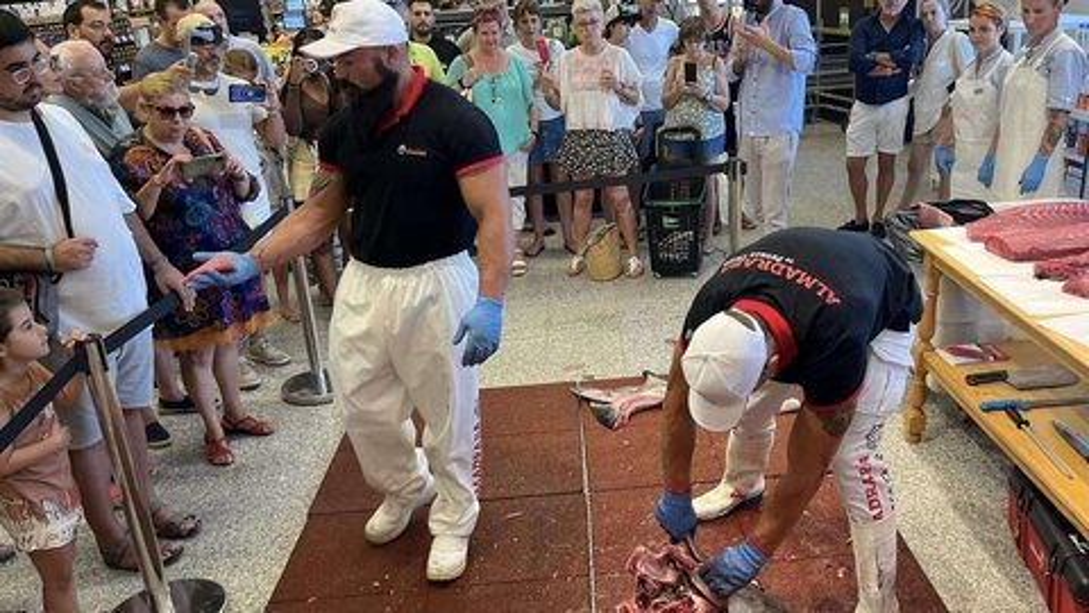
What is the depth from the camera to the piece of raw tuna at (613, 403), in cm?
347.3
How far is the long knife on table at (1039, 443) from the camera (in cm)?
243.6
